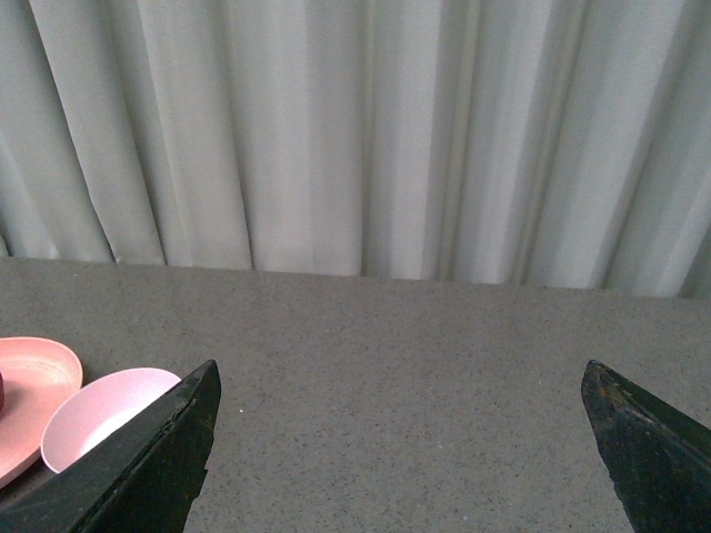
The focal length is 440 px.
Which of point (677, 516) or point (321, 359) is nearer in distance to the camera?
point (677, 516)

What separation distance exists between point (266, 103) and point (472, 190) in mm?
319

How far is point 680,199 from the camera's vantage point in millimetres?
605

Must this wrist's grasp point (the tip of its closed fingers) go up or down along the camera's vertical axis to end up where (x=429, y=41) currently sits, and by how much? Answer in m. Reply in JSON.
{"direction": "up", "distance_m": 0.294}

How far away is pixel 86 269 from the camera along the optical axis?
2.329ft

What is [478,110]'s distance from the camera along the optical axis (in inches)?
23.68

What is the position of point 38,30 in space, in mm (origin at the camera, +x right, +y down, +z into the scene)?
(-392, -298, 542)

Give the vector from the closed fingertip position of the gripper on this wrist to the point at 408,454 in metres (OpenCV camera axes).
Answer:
(0.041, 0.150, 0.316)

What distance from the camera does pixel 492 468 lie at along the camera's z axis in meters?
0.405

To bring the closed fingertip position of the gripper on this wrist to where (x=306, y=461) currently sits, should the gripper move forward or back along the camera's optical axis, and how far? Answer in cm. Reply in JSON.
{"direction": "forward", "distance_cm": 31.0}

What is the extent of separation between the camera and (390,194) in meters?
0.648

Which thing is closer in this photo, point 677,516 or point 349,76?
point 677,516

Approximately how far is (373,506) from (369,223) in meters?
0.417

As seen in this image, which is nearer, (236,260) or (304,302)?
(304,302)

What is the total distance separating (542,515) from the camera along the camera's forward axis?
0.366 metres

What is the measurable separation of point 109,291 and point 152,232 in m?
0.109

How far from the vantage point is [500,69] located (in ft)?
1.824

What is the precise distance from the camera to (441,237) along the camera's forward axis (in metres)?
0.691

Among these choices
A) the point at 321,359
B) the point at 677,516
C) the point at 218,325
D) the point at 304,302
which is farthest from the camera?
the point at 304,302

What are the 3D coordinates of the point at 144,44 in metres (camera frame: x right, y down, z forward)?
(-0.264, -0.284, 0.549)

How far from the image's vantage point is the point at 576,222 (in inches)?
25.63

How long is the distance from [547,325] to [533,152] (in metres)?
0.234

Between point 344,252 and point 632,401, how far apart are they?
2.004 feet

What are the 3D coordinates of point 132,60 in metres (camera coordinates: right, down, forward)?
(-0.288, -0.273, 0.565)

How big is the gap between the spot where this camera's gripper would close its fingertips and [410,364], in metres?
0.434

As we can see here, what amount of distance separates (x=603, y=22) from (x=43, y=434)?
0.739 meters

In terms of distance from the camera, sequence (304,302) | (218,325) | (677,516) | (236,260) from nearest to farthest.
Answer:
(677,516) < (218,325) < (304,302) < (236,260)
